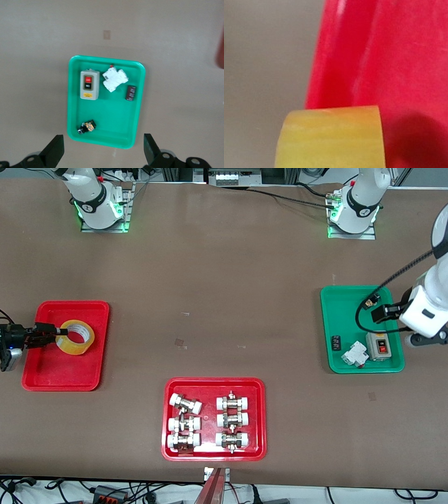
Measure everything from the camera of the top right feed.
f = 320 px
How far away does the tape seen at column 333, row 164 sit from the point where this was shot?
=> 13.1 centimeters
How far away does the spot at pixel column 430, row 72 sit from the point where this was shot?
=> 19.7 centimeters
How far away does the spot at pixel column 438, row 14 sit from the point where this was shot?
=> 19.3 centimeters
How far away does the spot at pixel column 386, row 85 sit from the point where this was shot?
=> 22.5 centimeters
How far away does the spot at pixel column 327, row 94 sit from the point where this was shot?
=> 24.1 centimeters
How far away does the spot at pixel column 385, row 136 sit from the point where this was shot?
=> 22.5 centimeters
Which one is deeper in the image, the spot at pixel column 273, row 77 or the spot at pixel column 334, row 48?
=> The spot at pixel column 273, row 77
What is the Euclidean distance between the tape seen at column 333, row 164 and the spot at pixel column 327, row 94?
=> 11.3 centimeters
